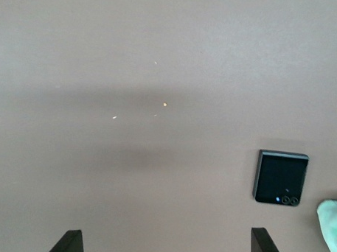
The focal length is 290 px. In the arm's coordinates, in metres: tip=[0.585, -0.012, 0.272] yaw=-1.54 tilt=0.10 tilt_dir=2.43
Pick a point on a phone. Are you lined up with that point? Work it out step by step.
Phone: pixel (282, 178)
Going straight down, the gripper lands at: (189, 134)
Gap right in the picture ≈ 0.142 m
Gap up in the picture ≈ -0.067 m
Picture right, in the arm's axes = (cos(yaw), sin(yaw)) = (cos(-1.54), sin(-1.54)) = (0.031, -1.000)
Picture up, in the arm's axes = (-sin(yaw), cos(yaw)) = (1.000, 0.031)
Move = gap right × picture right + gap up × picture up = 0.142 × (0.031, -1.000) + (-0.067) × (1.000, 0.031) = (-0.063, -0.144) m
Goal = tip + move = (0.585, -0.012) + (-0.063, -0.144) = (0.522, -0.156) m
Distance to move = √((-0.063)² + (-0.144)²) = 0.157 m
Lined up (within 0.02 m)? 0.157 ≥ 0.02, so no
